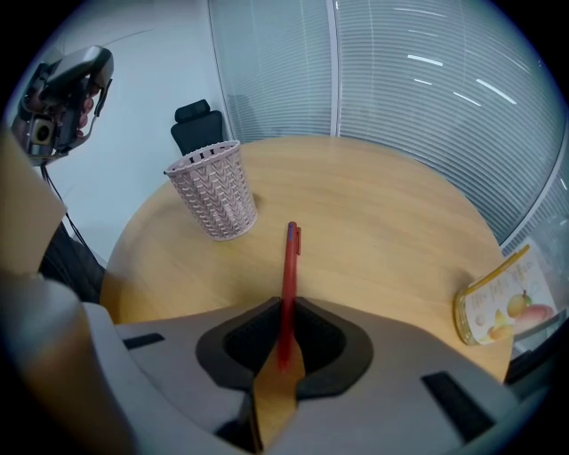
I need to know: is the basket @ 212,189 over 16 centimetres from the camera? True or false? false
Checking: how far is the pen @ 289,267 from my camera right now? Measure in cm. Measured from the camera, the pen @ 289,267 is 11.9 centimetres away.
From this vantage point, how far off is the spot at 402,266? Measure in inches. Seen from the camera, the spot at 402,266 lies at a depth of 4.5 inches.
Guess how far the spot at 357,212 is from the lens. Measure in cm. Relative to the camera, the spot at 357,212 sits at a depth of 17.6 centimetres.
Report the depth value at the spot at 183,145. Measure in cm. Relative to the camera, the spot at 183,145 sits at a depth of 102.5 centimetres.
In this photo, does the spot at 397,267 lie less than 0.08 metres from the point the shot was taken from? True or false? false
